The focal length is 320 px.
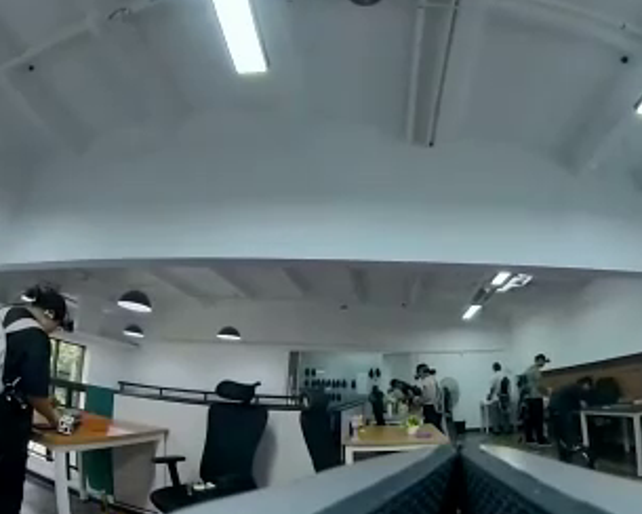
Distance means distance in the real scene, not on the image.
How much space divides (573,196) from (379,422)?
3.393 m

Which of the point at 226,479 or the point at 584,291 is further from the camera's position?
the point at 584,291

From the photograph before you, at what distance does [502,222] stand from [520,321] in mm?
3317

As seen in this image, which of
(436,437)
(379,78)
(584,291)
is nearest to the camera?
(436,437)

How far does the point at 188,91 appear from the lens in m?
3.092

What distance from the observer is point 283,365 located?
5.696 metres

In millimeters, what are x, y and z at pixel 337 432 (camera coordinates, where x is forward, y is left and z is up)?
(2113, -49, -1232)

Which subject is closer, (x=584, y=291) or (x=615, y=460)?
(x=615, y=460)

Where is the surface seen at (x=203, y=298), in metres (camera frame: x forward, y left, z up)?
(6.510, 2.310, -0.755)

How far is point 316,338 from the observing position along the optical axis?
561.1 centimetres

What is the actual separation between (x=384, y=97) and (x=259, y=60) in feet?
4.373

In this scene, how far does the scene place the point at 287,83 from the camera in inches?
111.48

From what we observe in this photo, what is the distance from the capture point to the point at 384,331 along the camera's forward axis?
5324 mm

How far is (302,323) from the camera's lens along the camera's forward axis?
577.2 centimetres

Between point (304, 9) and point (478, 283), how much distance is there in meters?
4.444

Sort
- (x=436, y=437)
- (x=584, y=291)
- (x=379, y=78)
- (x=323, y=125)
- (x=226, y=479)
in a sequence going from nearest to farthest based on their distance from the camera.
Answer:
(x=226, y=479), (x=436, y=437), (x=379, y=78), (x=323, y=125), (x=584, y=291)

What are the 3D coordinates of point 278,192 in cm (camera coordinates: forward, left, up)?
(298.7, 38.3, 56.7)

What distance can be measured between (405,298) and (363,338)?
100.3 centimetres

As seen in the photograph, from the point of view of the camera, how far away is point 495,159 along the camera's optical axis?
270.7 centimetres

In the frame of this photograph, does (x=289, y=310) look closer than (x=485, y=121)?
No

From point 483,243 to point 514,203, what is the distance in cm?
55.4

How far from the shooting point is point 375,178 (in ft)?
9.372

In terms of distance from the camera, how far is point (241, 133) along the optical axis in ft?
10.977
